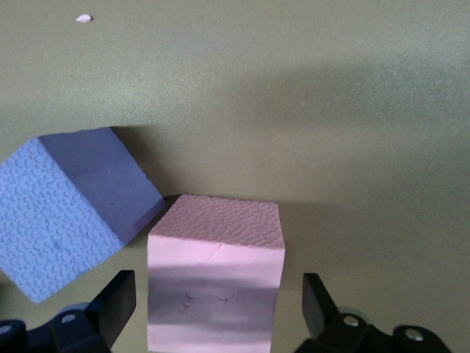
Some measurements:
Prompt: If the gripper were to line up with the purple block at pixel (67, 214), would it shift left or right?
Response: left

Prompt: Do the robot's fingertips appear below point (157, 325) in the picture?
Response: No.

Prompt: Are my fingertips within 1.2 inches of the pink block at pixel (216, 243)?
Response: No.

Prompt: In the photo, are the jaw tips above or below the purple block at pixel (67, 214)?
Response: Below.

